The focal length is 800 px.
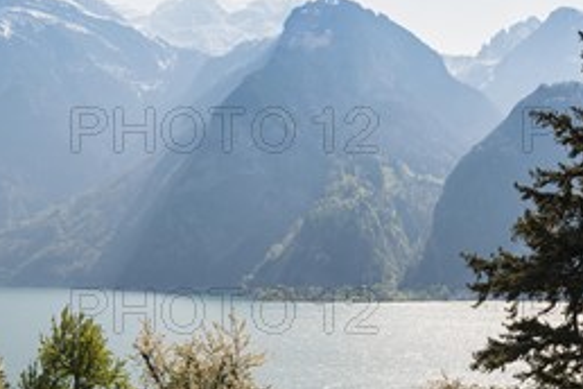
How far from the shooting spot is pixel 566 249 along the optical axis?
38.0 meters

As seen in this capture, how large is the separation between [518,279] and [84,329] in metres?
44.9

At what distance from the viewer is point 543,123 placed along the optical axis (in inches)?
1651

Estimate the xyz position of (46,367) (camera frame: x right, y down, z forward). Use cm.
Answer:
(-2192, 1551, 7154)

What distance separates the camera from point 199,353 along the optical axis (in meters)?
63.7

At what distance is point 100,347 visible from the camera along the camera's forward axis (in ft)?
237

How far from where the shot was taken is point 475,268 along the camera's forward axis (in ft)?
132

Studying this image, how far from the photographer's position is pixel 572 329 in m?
38.2

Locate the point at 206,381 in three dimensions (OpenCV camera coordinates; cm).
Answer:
(-661, 1462, 6254)

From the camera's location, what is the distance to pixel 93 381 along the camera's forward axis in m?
71.5

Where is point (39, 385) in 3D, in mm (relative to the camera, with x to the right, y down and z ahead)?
(-22742, 17289, 72234)

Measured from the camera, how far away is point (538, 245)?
39.1 m

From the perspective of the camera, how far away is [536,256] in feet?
127
